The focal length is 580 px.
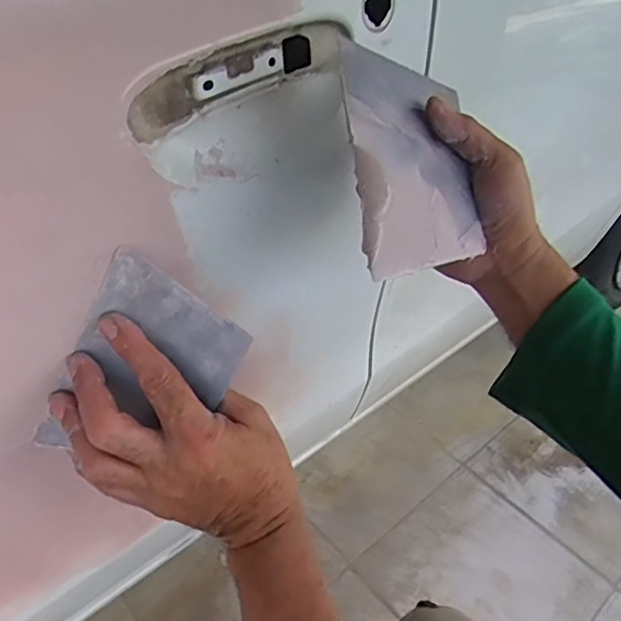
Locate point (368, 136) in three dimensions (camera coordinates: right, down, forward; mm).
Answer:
(34, -102, 336)

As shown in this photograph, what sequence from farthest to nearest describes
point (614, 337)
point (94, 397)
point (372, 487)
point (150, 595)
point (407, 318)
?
point (372, 487)
point (150, 595)
point (407, 318)
point (614, 337)
point (94, 397)

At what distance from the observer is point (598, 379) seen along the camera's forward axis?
14.95 inches

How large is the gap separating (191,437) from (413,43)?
0.350 m

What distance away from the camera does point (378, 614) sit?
0.872m

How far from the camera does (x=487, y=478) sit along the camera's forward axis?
3.469 feet

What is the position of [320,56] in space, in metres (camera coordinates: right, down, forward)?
(0.007, -0.171, 0.387)

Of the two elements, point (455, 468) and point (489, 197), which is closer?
point (489, 197)

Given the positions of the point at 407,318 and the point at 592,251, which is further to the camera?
the point at 592,251

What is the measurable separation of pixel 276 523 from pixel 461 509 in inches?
29.37

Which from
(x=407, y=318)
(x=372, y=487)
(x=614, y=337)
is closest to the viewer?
(x=614, y=337)

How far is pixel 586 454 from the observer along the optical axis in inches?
15.64

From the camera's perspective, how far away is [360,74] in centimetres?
34.6

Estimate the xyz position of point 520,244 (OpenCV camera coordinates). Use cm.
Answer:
(13.9, -4.4, 38.3)

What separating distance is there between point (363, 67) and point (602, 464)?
0.998 feet

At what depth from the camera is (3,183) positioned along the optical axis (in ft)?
1.359

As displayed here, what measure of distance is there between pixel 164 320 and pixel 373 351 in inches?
13.61

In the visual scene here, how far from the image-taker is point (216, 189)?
1.224 feet

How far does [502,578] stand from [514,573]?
2.3cm

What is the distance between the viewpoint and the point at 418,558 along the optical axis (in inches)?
37.18

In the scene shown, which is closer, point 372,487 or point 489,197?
point 489,197

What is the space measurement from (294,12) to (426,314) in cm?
43.9

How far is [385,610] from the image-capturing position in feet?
2.883
